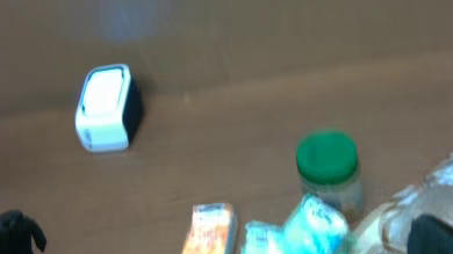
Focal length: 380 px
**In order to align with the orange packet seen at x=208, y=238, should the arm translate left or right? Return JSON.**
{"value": "left"}

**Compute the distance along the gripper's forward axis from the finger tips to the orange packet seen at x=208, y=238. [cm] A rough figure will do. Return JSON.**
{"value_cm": 25}

